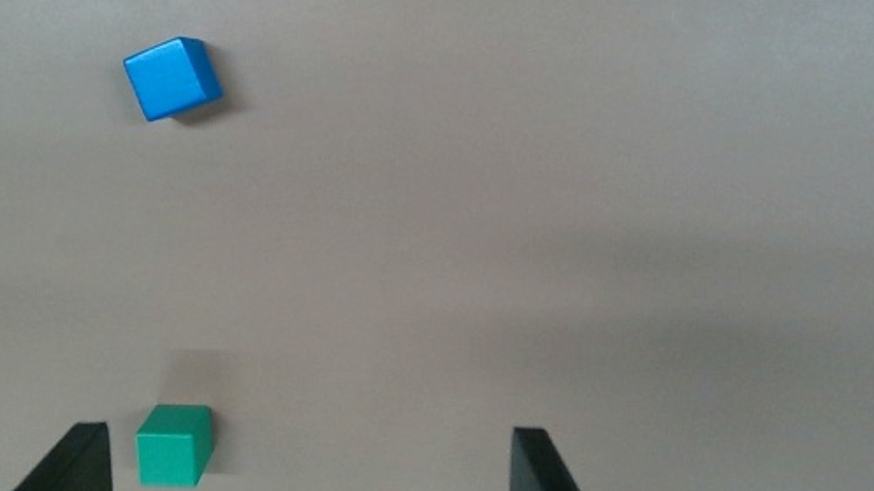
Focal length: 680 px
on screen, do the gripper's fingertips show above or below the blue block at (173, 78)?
The gripper's fingertips appear below the blue block at (173, 78) in the photo.
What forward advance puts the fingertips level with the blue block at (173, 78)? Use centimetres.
Roughly 35.5 centimetres ahead of the tips.
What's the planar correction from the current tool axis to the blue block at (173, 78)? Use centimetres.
Shift 12.6 centimetres left and 10.7 centimetres up.
